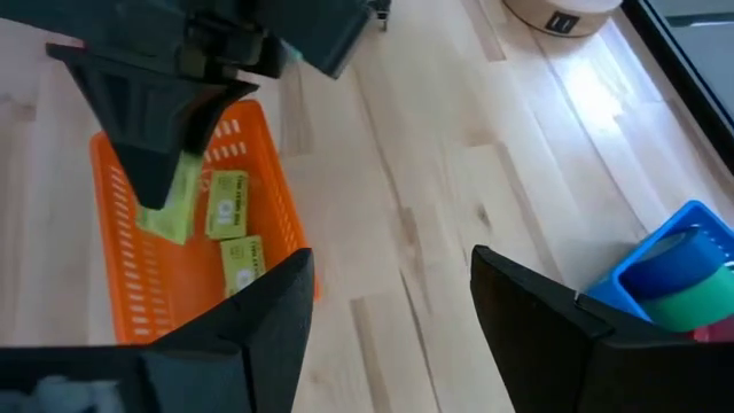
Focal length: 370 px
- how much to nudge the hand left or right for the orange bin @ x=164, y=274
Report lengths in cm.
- 15.8 cm left
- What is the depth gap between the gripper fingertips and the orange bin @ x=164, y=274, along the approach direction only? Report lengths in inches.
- roughly 5.5 in
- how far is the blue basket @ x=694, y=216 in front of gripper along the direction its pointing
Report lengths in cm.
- roughly 16.8 cm
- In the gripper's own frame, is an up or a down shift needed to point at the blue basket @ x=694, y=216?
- down
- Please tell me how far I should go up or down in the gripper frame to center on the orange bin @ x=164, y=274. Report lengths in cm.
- 8.6 cm down
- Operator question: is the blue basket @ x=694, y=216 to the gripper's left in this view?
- no
